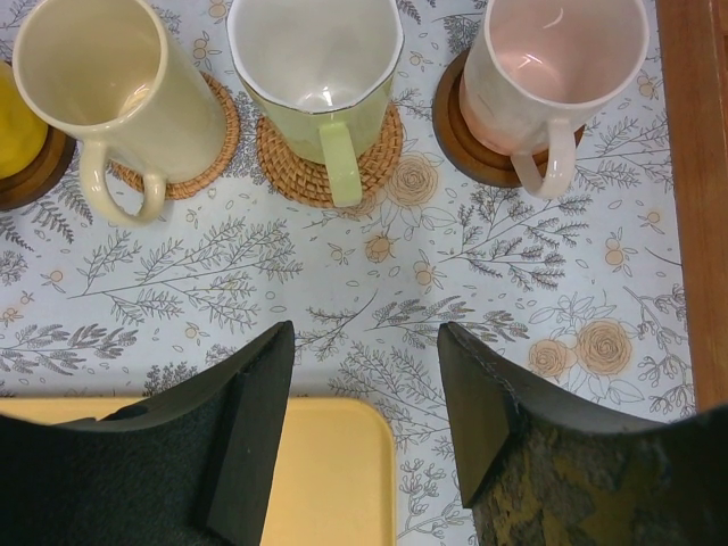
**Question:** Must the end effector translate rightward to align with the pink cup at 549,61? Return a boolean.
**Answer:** true

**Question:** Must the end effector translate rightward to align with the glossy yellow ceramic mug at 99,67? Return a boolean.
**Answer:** false

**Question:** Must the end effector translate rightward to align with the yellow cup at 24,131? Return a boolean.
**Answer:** false

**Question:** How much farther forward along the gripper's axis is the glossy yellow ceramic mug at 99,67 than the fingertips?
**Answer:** 19.4 centimetres or so.

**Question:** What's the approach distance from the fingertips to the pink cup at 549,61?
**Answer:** Roughly 23.3 centimetres ahead of the tips.

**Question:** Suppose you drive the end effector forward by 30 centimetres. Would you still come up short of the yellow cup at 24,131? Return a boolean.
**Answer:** false

